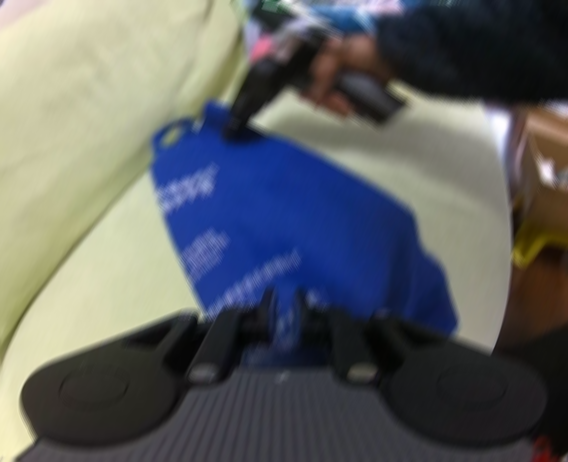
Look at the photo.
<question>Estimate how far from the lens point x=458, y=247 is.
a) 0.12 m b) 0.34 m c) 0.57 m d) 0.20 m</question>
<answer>d)</answer>
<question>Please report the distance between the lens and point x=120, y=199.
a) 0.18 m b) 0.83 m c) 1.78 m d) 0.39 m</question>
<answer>d)</answer>
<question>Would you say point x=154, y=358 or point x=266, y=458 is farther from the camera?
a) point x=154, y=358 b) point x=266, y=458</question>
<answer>a)</answer>
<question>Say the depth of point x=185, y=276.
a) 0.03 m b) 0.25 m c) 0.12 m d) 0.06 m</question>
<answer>b)</answer>
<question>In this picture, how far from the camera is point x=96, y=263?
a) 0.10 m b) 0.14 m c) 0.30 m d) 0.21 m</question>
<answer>c)</answer>
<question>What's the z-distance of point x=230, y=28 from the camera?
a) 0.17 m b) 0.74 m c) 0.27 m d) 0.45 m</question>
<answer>d)</answer>
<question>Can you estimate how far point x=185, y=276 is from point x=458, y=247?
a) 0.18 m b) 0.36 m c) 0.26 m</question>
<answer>c)</answer>
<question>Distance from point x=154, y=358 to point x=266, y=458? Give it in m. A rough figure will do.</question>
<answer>0.04 m</answer>
